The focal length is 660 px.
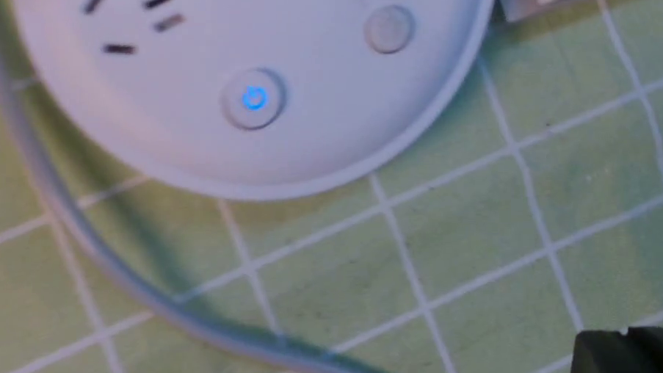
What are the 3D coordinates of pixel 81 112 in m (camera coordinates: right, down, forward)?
(-0.069, -0.020, 0.190)

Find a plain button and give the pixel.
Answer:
(388, 29)

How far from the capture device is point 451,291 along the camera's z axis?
23.5 centimetres

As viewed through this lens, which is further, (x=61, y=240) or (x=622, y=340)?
(x=61, y=240)

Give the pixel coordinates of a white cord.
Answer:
(120, 279)

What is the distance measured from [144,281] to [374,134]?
8.9 cm

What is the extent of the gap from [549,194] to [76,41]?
0.162 meters

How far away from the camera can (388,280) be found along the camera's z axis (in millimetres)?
231

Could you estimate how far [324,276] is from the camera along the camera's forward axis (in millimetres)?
228

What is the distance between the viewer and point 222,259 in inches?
8.75

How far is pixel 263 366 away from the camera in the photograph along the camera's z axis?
228 millimetres

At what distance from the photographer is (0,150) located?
0.212m

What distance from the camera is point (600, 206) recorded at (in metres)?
0.240

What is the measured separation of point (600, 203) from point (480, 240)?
0.159ft

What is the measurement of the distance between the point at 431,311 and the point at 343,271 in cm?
3.6

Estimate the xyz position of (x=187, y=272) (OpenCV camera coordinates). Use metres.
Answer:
(-0.047, 0.028, 0.222)

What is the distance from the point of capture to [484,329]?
0.238 metres

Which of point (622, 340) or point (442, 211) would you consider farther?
point (442, 211)
